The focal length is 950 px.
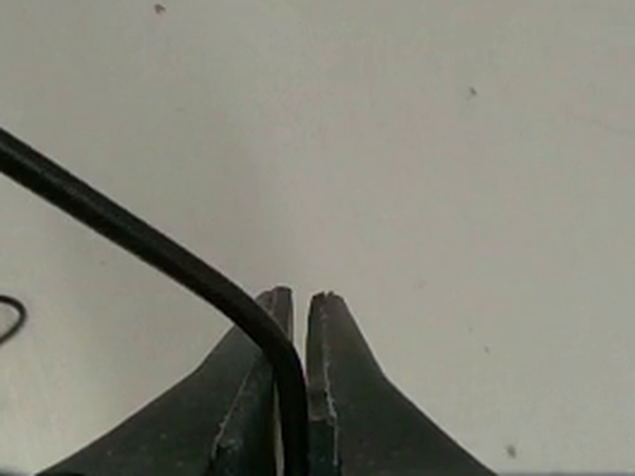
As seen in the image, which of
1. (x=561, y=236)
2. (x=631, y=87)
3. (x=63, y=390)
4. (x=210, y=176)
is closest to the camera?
(x=63, y=390)

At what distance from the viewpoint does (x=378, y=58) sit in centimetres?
53.5

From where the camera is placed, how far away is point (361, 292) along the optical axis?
49.6 cm

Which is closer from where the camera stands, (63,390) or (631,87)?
(63,390)

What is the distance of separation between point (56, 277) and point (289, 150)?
0.455 feet

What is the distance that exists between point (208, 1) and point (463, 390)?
249 mm

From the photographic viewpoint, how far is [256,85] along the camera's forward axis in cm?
50.0

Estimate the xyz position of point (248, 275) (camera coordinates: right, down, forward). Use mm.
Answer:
(-34, 18, 473)

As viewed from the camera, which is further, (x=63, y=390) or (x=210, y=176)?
(x=210, y=176)

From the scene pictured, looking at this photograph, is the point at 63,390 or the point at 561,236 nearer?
the point at 63,390

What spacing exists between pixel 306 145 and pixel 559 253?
167 millimetres

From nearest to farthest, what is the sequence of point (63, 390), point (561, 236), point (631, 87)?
point (63, 390), point (561, 236), point (631, 87)

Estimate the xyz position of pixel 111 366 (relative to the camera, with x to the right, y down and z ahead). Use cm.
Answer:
(-9.4, 5.9, 43.6)

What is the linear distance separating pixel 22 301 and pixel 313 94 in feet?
0.620

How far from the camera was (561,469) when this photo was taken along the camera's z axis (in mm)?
520

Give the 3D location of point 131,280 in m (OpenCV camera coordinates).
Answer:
(-0.088, 0.020, 0.448)

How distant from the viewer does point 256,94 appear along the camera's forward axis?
498 mm

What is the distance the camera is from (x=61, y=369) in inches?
16.80

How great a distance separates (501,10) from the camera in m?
0.582

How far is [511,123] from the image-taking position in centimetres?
56.3

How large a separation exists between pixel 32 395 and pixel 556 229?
31.1 centimetres

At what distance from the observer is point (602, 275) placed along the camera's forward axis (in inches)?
22.20

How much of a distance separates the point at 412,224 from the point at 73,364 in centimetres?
19.6
